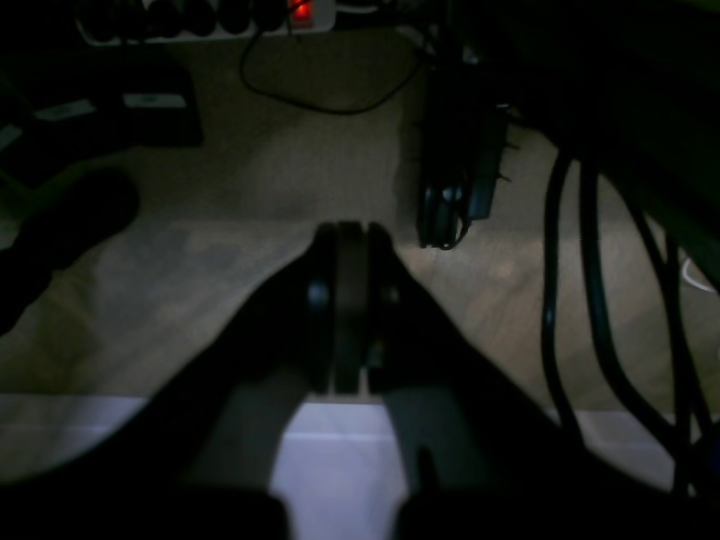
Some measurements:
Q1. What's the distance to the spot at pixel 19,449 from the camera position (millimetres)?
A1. ~845 mm

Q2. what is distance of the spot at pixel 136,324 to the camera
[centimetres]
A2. ~84.8 cm

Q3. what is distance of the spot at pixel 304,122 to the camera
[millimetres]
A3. ~585 mm

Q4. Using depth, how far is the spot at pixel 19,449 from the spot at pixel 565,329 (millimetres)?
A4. ~1205 mm

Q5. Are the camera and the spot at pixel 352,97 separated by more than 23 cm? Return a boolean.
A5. true

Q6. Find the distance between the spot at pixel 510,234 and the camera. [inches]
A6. ~28.4 in

